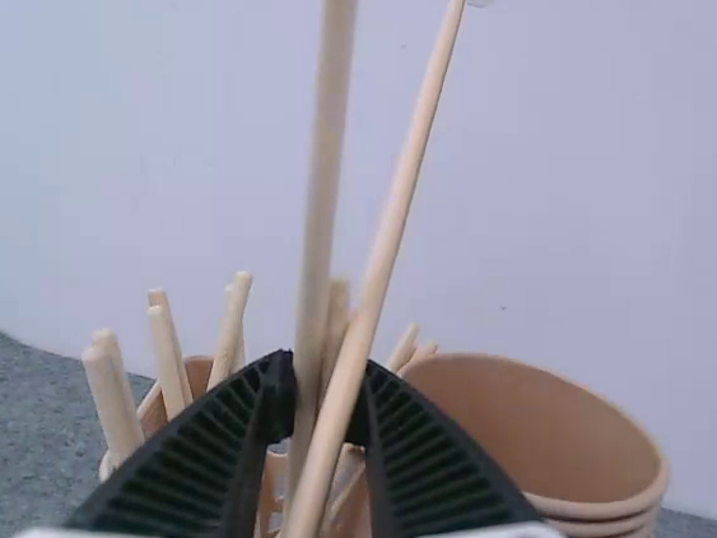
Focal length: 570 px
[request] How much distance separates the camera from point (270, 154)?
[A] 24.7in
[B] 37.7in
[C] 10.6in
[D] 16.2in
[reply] D
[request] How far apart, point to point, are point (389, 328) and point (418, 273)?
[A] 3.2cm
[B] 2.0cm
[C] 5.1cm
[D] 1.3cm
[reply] C
